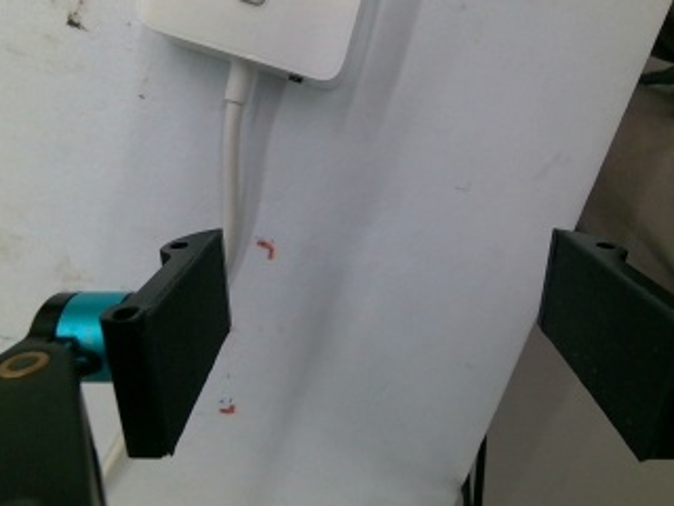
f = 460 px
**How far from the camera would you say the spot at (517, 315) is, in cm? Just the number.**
23.7

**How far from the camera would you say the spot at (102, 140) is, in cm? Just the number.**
22.2

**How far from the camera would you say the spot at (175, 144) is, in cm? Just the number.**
22.1

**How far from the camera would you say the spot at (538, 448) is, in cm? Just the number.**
102.1

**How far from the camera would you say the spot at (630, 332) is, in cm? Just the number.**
8.1

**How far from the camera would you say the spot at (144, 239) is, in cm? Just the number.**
23.3

